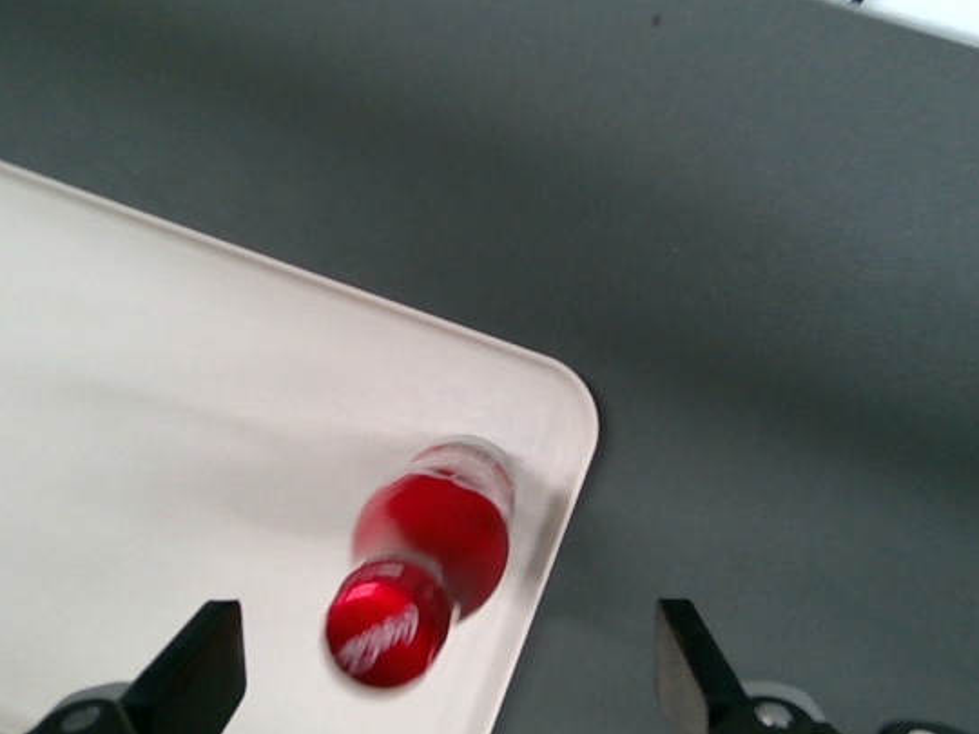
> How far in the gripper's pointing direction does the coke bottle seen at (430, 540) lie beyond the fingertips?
65mm.
